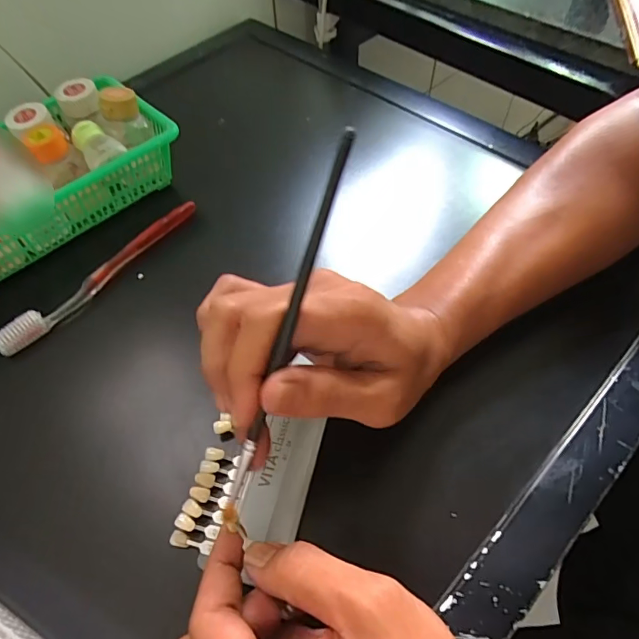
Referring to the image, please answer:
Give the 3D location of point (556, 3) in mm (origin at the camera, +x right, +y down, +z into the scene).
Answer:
(374, -499, 763)

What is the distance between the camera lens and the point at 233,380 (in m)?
0.20

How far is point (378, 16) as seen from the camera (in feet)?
1.76

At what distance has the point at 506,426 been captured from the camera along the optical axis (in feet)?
0.97

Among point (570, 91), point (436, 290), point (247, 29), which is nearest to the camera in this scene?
point (436, 290)

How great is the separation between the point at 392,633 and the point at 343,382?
0.10 metres

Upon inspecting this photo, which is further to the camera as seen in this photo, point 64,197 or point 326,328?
point 64,197

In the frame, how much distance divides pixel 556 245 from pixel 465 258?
0.06 meters

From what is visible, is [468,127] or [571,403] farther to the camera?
[468,127]

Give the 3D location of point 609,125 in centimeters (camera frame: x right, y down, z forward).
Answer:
(19.6, -13.1, 32.6)

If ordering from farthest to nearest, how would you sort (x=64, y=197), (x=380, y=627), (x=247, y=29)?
(x=247, y=29) → (x=64, y=197) → (x=380, y=627)

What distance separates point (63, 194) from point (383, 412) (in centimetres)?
29.7

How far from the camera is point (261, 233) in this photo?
2.302 ft

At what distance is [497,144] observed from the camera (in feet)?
1.46

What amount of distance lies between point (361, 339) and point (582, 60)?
379 mm

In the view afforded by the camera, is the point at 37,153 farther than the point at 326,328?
Yes

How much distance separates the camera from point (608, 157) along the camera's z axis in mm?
313

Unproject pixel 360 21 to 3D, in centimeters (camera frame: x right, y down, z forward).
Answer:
(4.8, -35.3, 56.2)

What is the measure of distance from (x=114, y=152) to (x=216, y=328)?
0.739ft

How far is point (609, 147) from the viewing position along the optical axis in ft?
1.03

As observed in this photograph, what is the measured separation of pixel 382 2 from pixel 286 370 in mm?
504

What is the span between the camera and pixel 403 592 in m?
0.19

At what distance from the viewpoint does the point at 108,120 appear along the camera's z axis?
0.38 metres
